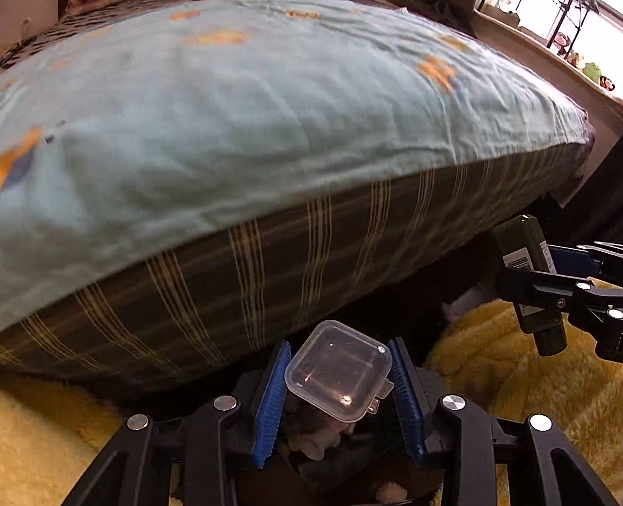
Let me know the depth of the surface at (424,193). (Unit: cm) 18.5 centimetres.
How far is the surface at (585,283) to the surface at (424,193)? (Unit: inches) 4.6 inches.
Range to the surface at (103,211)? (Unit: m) 0.098 metres.
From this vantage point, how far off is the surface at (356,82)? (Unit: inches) 6.1 inches.
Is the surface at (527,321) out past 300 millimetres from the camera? No.
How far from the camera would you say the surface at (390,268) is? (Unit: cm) 24.5 centimetres.
